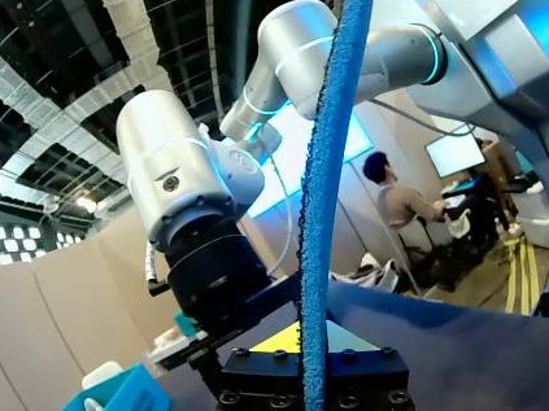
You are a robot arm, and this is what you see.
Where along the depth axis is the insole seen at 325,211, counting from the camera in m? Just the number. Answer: 0.07
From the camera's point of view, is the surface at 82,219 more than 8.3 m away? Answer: no
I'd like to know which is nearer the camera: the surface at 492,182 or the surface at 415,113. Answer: surface at 492,182
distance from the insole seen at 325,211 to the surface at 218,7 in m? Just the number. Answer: 4.98
